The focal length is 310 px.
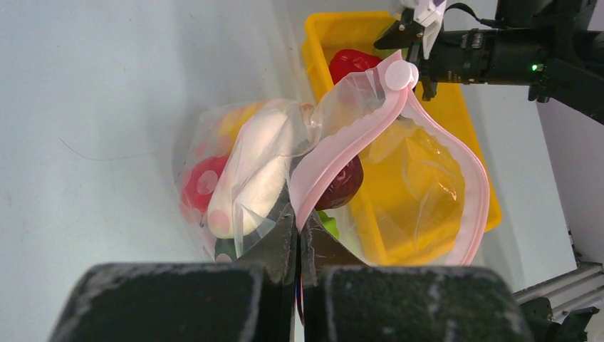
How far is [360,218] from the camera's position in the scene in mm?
421

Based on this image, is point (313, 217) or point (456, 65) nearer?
point (313, 217)

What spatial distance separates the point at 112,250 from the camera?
0.34m

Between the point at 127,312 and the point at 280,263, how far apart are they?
0.164 feet

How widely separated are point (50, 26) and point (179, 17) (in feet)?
0.47

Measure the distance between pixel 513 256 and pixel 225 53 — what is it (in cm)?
62.2

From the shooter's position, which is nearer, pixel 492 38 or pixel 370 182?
pixel 492 38

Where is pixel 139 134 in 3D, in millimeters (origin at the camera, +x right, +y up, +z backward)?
(-198, 45, -367)

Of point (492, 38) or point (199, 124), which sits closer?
point (492, 38)

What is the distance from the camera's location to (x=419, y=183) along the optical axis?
51.2 centimetres

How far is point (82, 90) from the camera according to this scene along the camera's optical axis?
1.154ft

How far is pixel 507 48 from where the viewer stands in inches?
11.82

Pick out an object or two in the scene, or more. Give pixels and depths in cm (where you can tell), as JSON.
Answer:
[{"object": "white radish", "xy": [256, 172]}, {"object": "red apple", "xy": [343, 186]}, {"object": "pink zipper", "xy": [342, 153], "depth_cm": 13.1}]

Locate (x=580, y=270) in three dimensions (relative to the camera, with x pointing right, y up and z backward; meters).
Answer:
(0.591, -0.211, -0.648)

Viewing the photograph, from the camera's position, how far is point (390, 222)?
0.48m

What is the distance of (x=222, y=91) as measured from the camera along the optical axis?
1.361 ft

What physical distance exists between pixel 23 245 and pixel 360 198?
1.231 feet

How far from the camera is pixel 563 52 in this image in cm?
26.4
